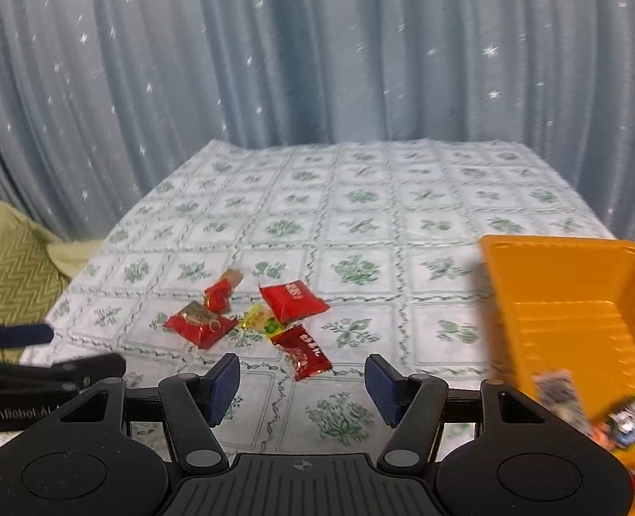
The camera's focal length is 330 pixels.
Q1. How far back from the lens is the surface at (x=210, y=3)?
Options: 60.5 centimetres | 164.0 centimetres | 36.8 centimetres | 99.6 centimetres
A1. 60.5 centimetres

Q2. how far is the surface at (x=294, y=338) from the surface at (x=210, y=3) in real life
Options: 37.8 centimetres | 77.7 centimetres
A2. 77.7 centimetres

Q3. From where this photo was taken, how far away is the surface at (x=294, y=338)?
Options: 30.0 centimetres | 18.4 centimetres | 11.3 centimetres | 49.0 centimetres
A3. 30.0 centimetres

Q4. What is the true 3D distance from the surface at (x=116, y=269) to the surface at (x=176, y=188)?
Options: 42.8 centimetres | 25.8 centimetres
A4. 25.8 centimetres

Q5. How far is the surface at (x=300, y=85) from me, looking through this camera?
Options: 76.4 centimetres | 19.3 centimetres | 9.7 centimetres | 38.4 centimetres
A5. 76.4 centimetres

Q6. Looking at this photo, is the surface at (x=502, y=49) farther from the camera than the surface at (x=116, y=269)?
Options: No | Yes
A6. Yes

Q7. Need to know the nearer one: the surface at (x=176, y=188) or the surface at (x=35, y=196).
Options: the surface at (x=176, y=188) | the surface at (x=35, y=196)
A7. the surface at (x=176, y=188)

